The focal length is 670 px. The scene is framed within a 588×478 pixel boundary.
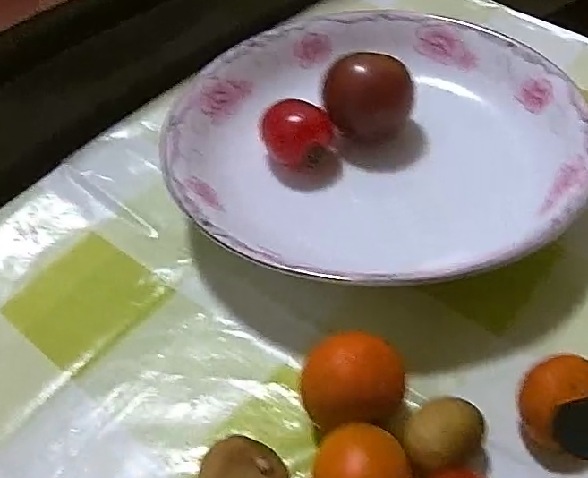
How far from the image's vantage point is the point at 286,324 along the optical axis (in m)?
0.245

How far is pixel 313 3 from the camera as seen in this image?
0.400 metres

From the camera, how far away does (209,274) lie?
0.872ft

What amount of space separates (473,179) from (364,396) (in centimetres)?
12.7

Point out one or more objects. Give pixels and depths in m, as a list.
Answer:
- desk (64, 306): 0.259 m

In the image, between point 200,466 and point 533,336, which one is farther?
point 533,336

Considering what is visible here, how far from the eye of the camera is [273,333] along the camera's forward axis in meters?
0.243

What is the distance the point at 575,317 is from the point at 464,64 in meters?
0.146

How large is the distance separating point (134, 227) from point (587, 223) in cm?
19.4

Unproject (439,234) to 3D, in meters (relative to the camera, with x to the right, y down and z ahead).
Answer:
(0.057, -0.003, 0.259)

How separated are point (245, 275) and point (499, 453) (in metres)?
0.119

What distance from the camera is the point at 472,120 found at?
30.5 centimetres

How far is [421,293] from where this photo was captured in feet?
0.815

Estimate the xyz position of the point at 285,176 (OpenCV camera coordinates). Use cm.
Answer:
(-0.4, -2.7, 28.9)

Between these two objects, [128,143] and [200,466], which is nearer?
[200,466]

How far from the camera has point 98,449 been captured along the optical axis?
0.213 m

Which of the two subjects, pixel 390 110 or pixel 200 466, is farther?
pixel 390 110

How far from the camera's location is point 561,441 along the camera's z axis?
17.1 centimetres
